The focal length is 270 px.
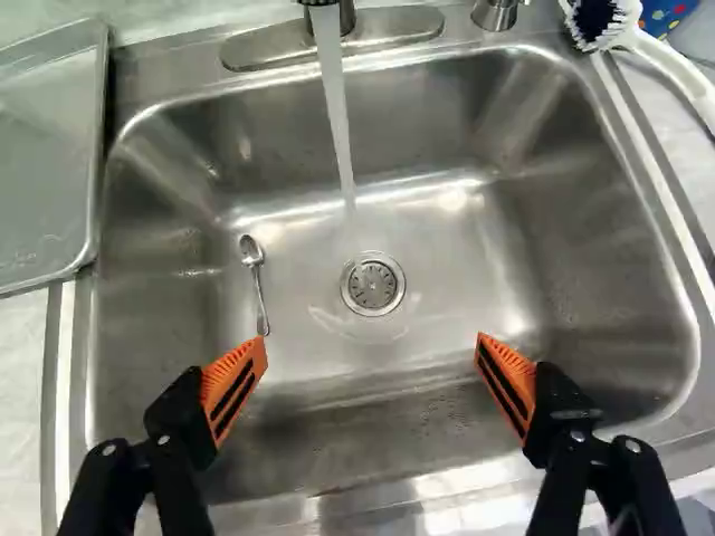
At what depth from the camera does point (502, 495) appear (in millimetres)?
205

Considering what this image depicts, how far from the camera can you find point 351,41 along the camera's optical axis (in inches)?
11.65

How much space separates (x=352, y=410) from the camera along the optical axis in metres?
0.392

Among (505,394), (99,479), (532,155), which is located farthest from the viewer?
(532,155)

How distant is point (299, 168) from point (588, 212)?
39.1cm

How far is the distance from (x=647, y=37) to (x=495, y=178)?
0.221 meters

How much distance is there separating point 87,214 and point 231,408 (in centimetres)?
24.9

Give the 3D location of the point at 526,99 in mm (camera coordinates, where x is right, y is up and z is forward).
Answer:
(205, 232, 341)

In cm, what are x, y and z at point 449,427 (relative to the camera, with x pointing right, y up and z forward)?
(9.7, -17.7, 31.6)

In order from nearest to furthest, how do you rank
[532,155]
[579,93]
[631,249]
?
[631,249], [579,93], [532,155]

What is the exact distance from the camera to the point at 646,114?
0.276 metres

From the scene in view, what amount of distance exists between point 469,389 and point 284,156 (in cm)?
43.4

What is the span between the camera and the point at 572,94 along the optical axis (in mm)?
304

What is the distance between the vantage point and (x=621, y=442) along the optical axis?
10.3 centimetres

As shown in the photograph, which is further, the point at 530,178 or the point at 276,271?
the point at 276,271

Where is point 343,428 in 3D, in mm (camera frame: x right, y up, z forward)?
(-33, -201, 356)

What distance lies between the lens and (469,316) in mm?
440

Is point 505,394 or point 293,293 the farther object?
point 293,293

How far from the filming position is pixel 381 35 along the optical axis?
11.81 inches

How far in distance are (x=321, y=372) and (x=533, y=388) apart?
1.179 feet

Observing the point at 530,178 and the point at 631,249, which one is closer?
the point at 631,249

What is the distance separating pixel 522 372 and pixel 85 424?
0.343 m

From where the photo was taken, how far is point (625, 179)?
0.269 metres
